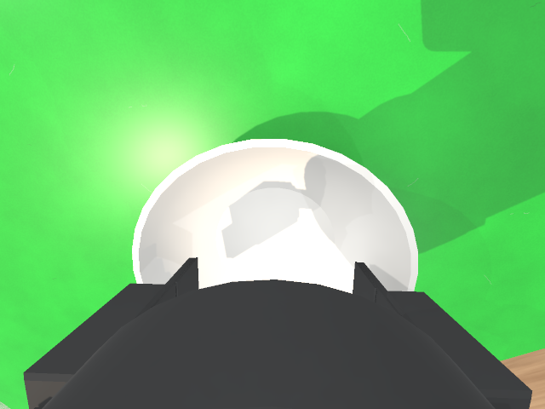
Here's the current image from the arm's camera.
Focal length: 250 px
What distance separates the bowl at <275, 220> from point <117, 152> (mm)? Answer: 94 millimeters
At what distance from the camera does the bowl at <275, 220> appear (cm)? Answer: 14.5 centimeters
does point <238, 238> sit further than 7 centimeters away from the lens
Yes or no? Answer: Yes
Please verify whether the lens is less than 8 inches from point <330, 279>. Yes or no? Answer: Yes
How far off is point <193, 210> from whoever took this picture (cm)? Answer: 13.2 centimeters
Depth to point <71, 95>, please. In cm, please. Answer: 12.9 centimeters
